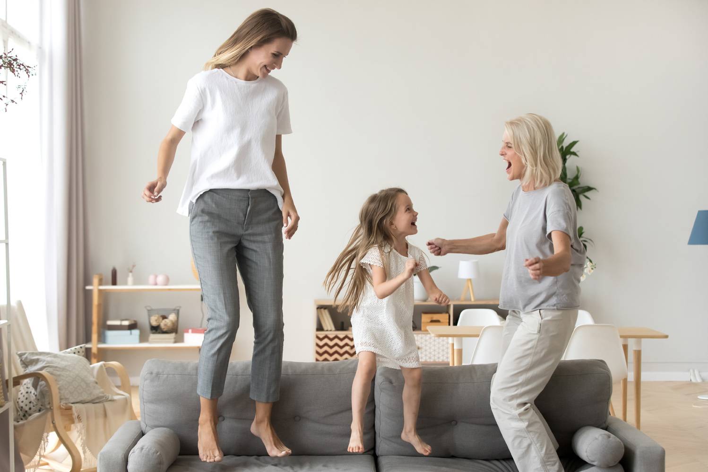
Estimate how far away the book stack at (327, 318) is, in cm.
537.5
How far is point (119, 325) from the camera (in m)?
5.238
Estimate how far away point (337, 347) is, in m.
5.277
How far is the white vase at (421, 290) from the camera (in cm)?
537.1
